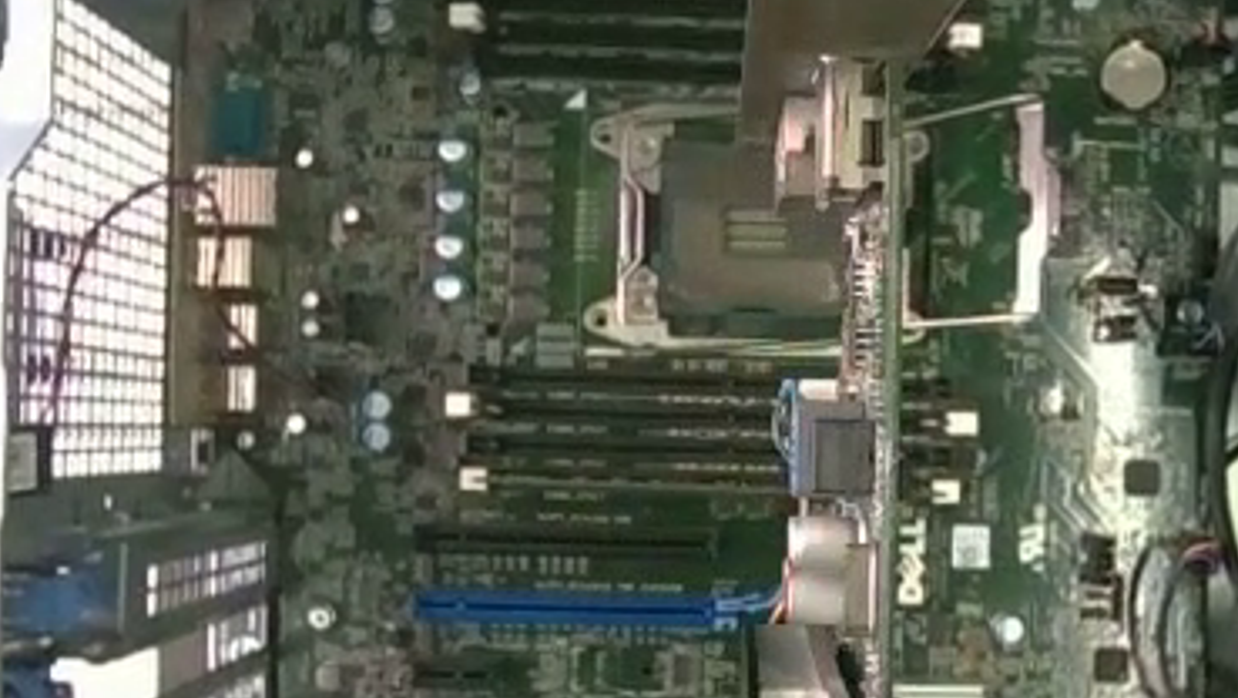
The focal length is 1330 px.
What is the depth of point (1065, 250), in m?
0.405
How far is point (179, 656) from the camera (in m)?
0.330
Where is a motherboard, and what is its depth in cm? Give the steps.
Position in the image: (535, 343)
Opposite edges: (256, 456), (1196, 456)
Apparent size = 1196 - 256 = 940 px
Physical size: about 28.7 cm
Distance = focal length * physical size / apparent size = 1330 * 28.7 / 940 = 40.6 cm
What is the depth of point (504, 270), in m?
0.401
